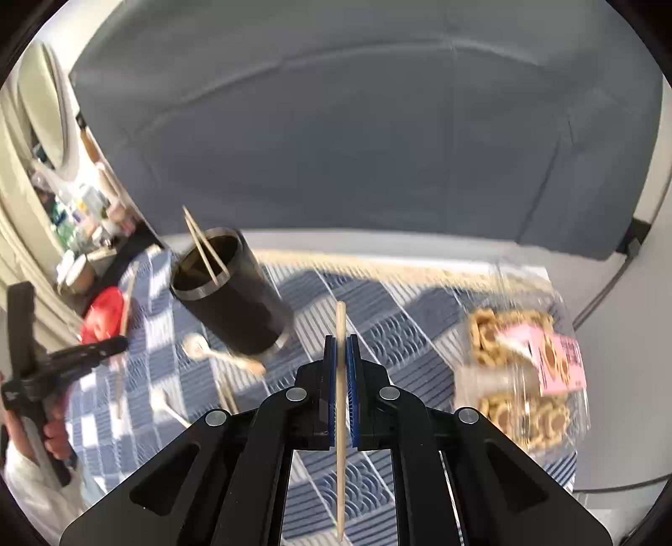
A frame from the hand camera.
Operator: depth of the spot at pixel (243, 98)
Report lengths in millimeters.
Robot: 284
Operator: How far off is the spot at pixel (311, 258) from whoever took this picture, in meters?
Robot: 0.44
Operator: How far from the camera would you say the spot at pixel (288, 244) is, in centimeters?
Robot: 49
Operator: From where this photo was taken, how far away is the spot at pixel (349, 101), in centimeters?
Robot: 27
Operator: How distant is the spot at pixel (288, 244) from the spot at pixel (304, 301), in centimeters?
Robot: 14
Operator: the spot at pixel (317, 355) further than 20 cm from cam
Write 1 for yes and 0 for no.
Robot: 1
